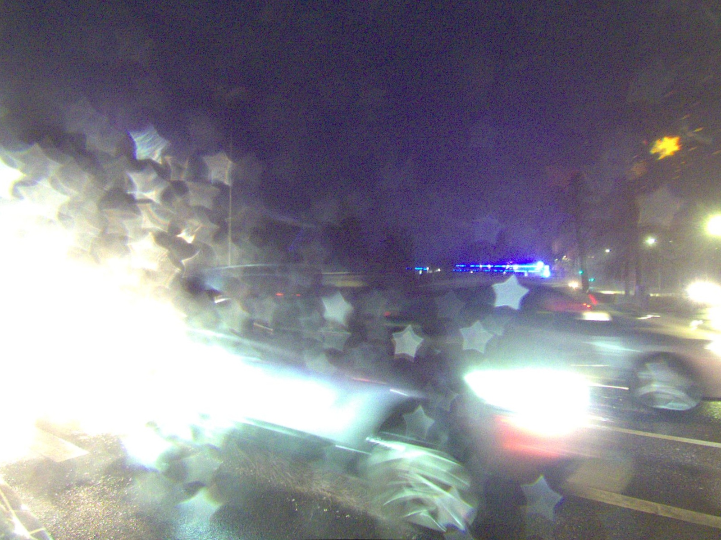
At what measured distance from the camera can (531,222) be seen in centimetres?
3298

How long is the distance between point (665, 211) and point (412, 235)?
65.3ft

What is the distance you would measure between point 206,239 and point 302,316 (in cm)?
5409

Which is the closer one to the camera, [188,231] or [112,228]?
[188,231]

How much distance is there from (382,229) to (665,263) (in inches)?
874

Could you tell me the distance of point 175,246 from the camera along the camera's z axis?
2093 inches

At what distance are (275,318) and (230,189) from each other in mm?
15999

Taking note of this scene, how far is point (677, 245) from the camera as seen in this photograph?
33.9m

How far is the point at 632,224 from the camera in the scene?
2943 cm

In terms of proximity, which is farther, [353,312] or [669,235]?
[669,235]

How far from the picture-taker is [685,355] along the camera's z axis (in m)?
4.69

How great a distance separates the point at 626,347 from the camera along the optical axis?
4894 mm

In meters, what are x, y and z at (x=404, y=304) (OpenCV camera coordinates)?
(0.39, 0.31, 4.07)

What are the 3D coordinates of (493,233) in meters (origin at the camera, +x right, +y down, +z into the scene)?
(18.47, -4.99, 63.09)

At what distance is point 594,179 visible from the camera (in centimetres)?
3023

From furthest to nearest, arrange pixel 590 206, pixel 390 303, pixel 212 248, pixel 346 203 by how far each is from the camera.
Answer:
pixel 212 248, pixel 346 203, pixel 590 206, pixel 390 303

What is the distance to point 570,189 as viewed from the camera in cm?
3103

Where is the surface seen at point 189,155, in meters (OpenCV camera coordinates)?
(-0.80, -0.52, 2.07)

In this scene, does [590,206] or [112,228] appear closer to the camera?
[590,206]

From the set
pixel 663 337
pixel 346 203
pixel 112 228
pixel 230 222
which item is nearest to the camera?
pixel 663 337

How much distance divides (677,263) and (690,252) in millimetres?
2500

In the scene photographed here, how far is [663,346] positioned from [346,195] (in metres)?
41.0

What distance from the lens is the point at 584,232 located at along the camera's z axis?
3046cm
